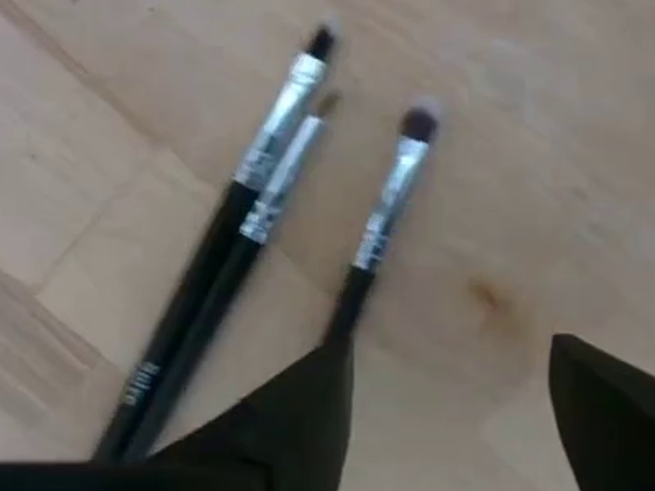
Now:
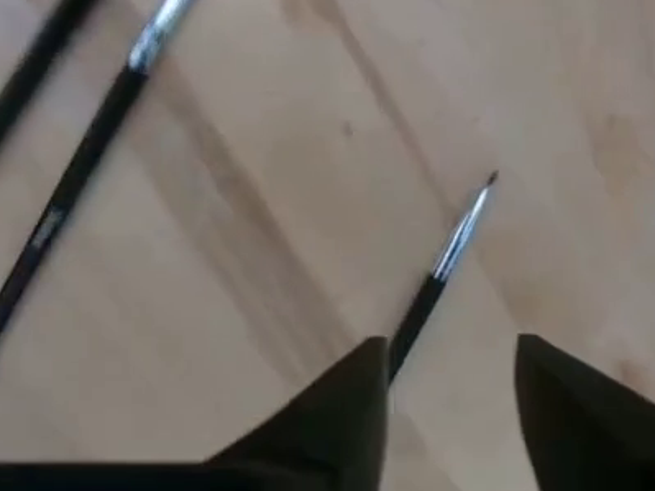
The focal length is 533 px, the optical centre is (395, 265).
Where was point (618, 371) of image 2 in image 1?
[476, 298]
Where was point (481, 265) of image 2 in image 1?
[210, 192]
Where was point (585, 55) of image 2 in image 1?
out of view
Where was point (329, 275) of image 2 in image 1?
[17, 255]
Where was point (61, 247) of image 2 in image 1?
out of view
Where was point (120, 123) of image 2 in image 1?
out of view
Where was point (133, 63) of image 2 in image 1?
out of view
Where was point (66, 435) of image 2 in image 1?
out of view
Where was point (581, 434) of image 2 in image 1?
on the gripper
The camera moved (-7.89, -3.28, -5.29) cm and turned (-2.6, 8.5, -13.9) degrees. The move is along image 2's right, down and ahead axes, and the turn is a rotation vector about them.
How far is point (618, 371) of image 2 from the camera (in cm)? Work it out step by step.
Match in image 1: (476, 298)
Lens distortion: small
Without the rotation = (476, 298) rotated by (2.6, -8.5, 13.9) degrees = (390, 283)
Disparity in x = 390 - 618 = -228 px
Pixels from centre = 390 - 395 = -5 px
Depth = (focal length * move right - pixels from centre * move ahead) / disparity = (533 * (-7.89) - (-5) * (-5.29)) / (-228) = (-4205.37 - 26.45) / (-228) = -4231.82 / (-228) = 18.6 cm
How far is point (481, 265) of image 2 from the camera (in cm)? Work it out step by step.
Match in image 1: (210, 192)
Lens distortion: small
Without the rotation = (210, 192) rotated by (2.6, -8.5, 13.9) degrees = (143, 106)
Disparity in x = 143 - 481 = -338 px
Pixels from centre = 143 - 395 = -252 px
Depth = (focal length * move right - pixels from centre * move ahead) / disparity = (533 * (-7.89) - (-252) * (-5.29)) / (-338) = (-4205.37 - 1333.08) / (-338) = -5538.45 / (-338) = 16.4 cm
